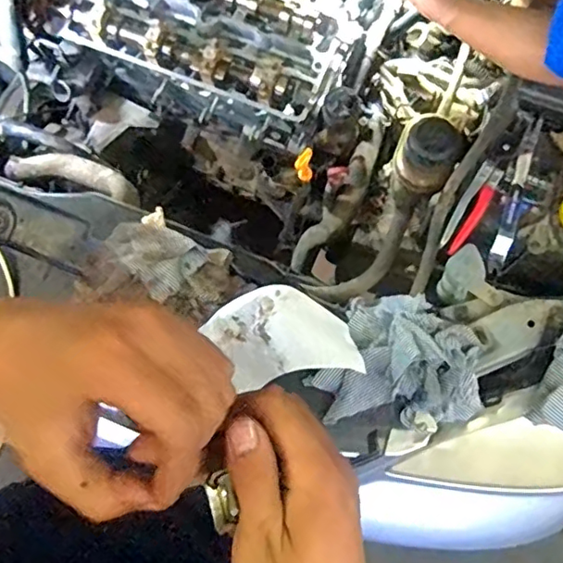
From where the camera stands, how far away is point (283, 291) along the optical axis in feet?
2.35

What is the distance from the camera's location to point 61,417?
0.26 meters

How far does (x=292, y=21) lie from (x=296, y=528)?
79.6cm

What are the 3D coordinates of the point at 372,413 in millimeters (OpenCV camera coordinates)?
(121, 173, 738)

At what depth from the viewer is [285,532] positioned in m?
0.28

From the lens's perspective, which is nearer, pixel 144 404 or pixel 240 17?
pixel 144 404

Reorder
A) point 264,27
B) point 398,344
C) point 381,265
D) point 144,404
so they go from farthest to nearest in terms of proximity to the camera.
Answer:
point 264,27 → point 381,265 → point 398,344 → point 144,404

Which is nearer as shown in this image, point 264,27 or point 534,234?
point 534,234

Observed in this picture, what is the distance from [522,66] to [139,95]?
677mm

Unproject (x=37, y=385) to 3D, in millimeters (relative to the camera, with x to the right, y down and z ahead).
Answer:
(-112, 48, 269)

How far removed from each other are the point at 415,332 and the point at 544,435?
0.796ft

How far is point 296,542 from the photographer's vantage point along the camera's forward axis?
27.5 centimetres

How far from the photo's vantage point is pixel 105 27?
883 millimetres

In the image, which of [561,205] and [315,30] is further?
[315,30]

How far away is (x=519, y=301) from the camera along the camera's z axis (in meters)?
0.74

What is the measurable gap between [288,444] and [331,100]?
66.7cm

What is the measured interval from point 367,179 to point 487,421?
45.7 cm

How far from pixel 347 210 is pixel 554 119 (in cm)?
34.0

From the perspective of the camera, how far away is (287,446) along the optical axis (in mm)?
288

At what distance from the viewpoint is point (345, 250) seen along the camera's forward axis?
1104 millimetres

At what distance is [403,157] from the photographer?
786 millimetres

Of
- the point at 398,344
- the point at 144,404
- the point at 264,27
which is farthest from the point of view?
the point at 264,27

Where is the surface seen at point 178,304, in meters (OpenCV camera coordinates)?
(-0.134, 0.030, 0.752)
